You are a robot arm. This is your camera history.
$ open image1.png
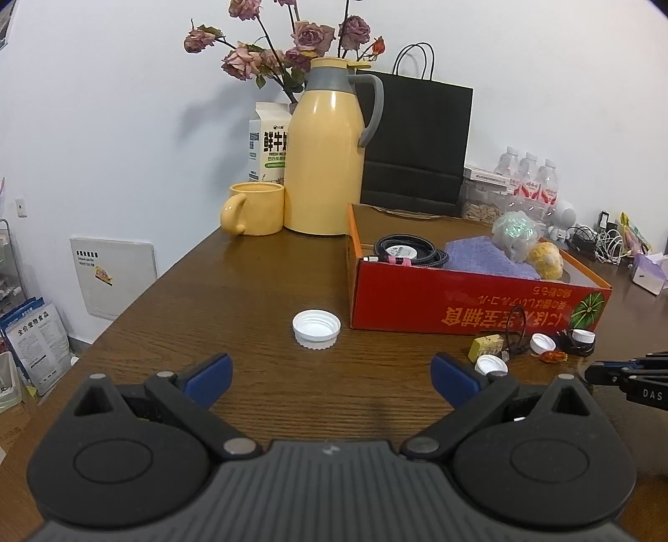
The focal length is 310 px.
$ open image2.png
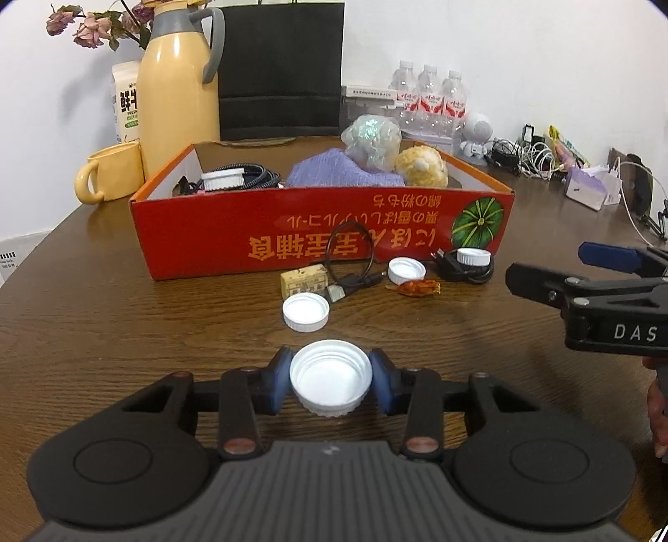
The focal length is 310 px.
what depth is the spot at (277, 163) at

41.0 cm

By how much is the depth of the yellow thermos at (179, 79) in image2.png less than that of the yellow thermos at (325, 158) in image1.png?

13.1 cm

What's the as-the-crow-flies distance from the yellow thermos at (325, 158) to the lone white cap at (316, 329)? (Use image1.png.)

32.0 cm

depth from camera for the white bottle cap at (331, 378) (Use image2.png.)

13.7 cm

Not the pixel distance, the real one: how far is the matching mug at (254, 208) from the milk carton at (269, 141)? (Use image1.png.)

15.7 cm

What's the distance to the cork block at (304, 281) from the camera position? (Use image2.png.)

20.9 cm

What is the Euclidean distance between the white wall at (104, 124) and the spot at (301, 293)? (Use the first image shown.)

89.8 cm

